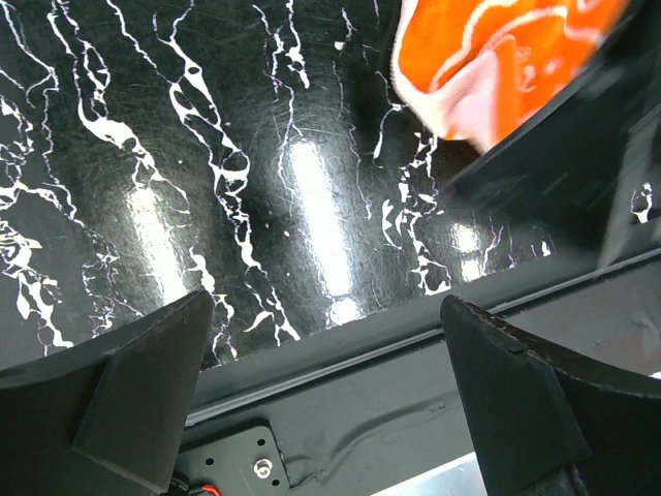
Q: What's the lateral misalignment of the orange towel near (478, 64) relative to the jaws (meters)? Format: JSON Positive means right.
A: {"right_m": 0.108}
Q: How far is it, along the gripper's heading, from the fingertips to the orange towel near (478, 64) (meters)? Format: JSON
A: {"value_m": 0.212}
